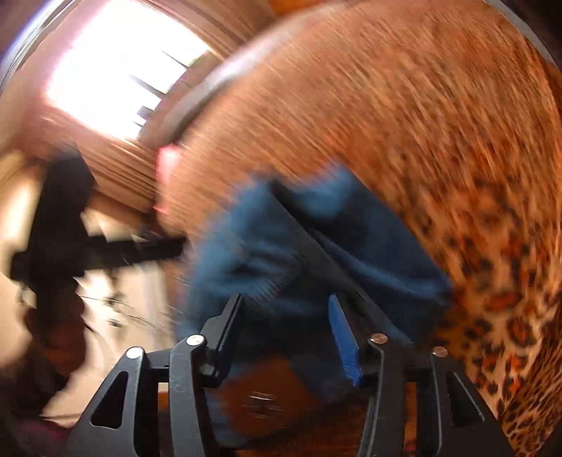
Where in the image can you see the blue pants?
(253,246)

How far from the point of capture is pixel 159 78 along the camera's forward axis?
1765 mm

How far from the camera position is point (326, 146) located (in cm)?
22.7

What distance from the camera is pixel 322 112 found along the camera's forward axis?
0.827 ft

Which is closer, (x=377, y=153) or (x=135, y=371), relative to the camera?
(x=135, y=371)

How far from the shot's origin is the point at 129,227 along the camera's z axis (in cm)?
229.2

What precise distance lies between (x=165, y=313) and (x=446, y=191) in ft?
6.017

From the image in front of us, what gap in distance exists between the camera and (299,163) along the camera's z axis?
244 millimetres

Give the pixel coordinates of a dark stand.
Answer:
[59, 228]

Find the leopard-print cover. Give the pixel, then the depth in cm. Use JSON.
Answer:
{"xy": [421, 105], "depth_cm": 16.6}

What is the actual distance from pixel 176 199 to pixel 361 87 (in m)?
0.429

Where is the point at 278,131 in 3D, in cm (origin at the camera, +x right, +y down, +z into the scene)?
(-1.0, -16.0, 29.4)

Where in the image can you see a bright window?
[122, 63]

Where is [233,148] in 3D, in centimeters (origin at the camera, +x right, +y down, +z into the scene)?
(-9.2, -16.3, 35.4)

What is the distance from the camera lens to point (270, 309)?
0.132 meters

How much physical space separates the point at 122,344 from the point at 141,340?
0.558ft

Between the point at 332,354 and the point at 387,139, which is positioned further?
the point at 387,139

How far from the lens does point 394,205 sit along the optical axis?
6.60 inches

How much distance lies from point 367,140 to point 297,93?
0.629 feet

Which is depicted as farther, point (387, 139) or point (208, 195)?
point (208, 195)

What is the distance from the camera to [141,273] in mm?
1635
